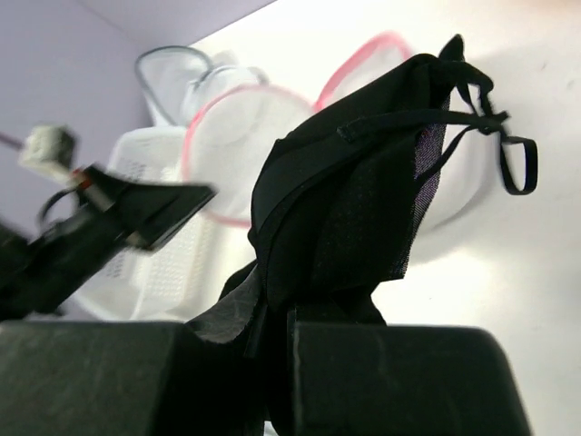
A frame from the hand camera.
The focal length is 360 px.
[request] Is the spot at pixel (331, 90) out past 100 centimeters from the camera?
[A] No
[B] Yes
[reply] [A] No
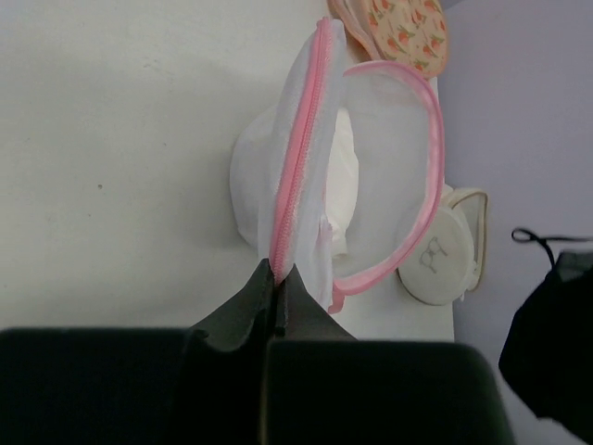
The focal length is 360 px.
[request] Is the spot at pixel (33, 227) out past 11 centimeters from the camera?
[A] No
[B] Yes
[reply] [B] Yes
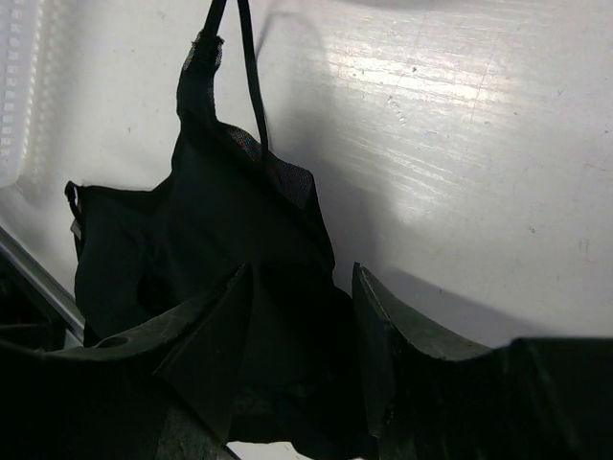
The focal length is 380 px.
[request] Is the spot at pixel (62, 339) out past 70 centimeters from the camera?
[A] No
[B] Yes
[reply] [A] No
